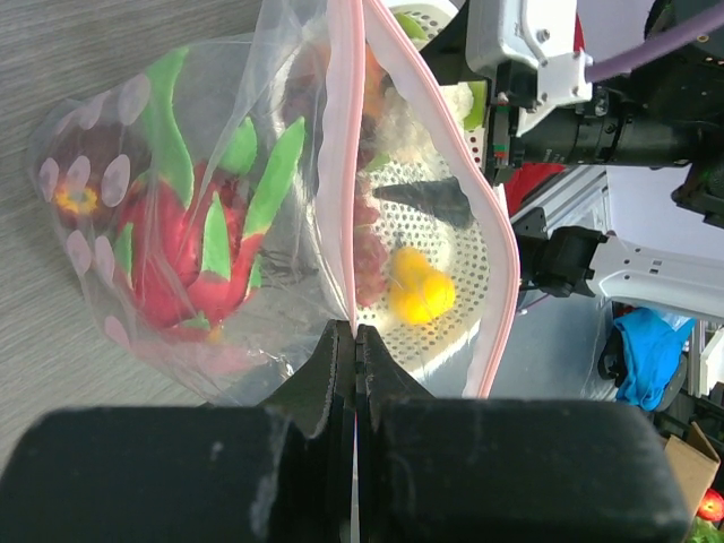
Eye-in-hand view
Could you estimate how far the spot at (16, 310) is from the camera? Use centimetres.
33 centimetres.
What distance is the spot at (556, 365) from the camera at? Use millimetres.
Roughly 826 millimetres.
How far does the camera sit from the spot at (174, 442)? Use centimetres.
3 centimetres or so.
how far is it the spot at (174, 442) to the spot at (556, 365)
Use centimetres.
Somewhere around 89 centimetres.
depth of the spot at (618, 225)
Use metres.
0.85 metres, roughly.
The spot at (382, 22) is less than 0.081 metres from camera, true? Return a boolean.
false
